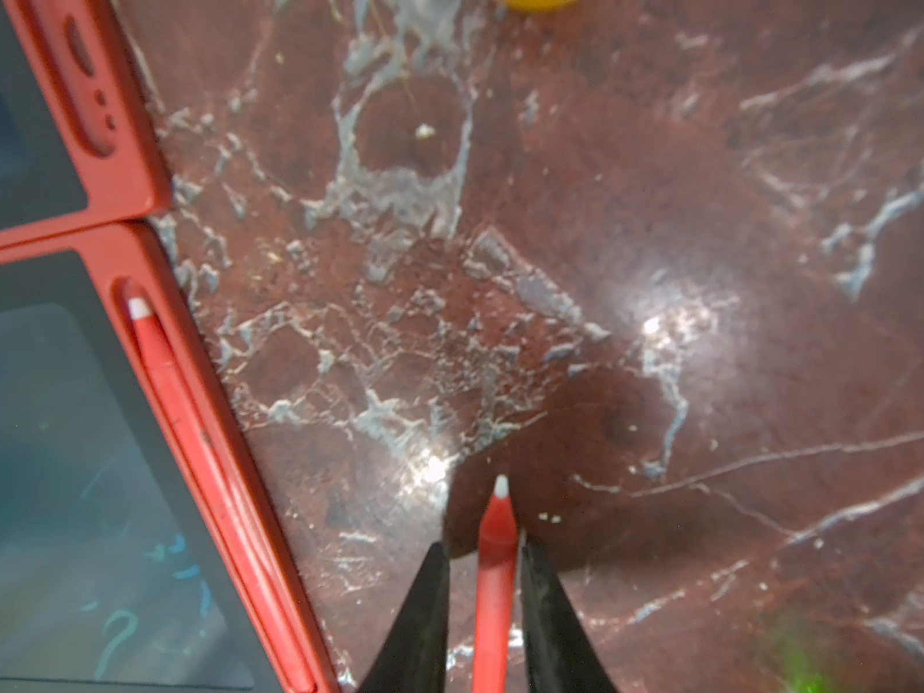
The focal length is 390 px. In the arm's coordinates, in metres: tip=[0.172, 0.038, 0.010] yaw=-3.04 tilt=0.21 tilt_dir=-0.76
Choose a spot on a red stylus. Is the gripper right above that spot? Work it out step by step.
Red stylus: pixel (498, 537)
Spot straight below the gripper: (485, 562)
Offset right in the picture: about 0.004 m
Offset up in the picture: about 0.012 m
Picture right, in the arm's axes = (cos(yaw), sin(yaw)) = (cos(-3.04), sin(-3.04)) = (-0.995, -0.101)
Picture up, in the arm's axes = (-sin(yaw), cos(yaw)) = (0.101, -0.995)
Move = offset right * picture right + offset up * picture up = 0.004 * (-0.995, -0.101) + 0.012 * (0.101, -0.995) = (-0.003, -0.012) m
Goal = tip + move = (0.172, 0.038) + (-0.003, -0.012) = (0.169, 0.026) m
Length of the move = sqrt((-0.003)^2 + (-0.012)^2) = 0.012 m
Lined up (within 0.02 m)? 0.012 < 0.02, so yes
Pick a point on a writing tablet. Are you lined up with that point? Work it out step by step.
Writing tablet: pixel (113, 569)
Spot straight below the gripper: (485, 562)
Offset right in the picture: about -0.111 m
Offset up in the picture: about -0.019 m
Picture right, in the arm's axes = (cos(yaw), sin(yaw)) = (cos(-3.04), sin(-3.04)) = (-0.995, -0.101)
Picture up, in the arm's axes = (-sin(yaw), cos(yaw)) = (0.101, -0.995)
Move = offset right * picture right + offset up * picture up = -0.111 * (-0.995, -0.101) + (-0.019) * (0.101, -0.995) = (0.109, 0.030) m
Goal = tip + move = (0.172, 0.038) + (0.109, 0.030) = (0.281, 0.068) m
Length of the move = sqrt(0.109^2 + 0.030^2) = 0.113 m
Lined up (within 0.02 m)? 0.113 >= 0.02, so no
